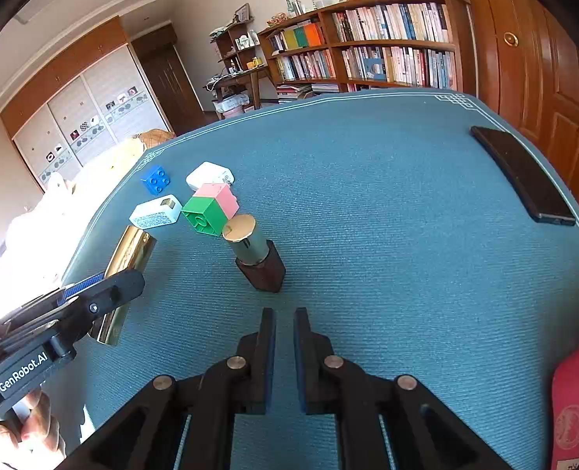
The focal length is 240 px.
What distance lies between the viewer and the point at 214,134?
42.3cm

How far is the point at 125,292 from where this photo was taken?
11.6cm

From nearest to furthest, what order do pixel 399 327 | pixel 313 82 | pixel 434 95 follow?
1. pixel 399 327
2. pixel 434 95
3. pixel 313 82

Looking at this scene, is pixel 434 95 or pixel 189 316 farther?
pixel 434 95

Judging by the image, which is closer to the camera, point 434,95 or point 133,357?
point 133,357

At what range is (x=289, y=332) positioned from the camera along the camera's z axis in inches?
5.31

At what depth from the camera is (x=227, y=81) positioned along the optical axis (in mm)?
1938

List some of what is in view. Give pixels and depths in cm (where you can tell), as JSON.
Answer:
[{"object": "red packet", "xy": [577, 422]}, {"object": "dark lipstick", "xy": [258, 257], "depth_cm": 13.0}, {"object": "blocks", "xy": [209, 207], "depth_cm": 19.5}]

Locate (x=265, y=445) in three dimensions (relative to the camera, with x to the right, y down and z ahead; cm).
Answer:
(-1.2, 11.0, 9.0)

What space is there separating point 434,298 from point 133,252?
18.8cm

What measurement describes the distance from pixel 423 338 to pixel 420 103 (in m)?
0.378

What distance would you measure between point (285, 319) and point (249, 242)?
0.181 feet

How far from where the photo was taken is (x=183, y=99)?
157.64 inches

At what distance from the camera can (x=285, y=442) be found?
0.296ft

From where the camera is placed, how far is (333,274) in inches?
6.04

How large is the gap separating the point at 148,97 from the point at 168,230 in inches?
149.50

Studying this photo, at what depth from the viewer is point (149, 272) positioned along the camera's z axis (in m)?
0.206

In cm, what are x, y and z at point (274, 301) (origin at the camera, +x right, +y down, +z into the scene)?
(-0.9, 4.3, 15.2)
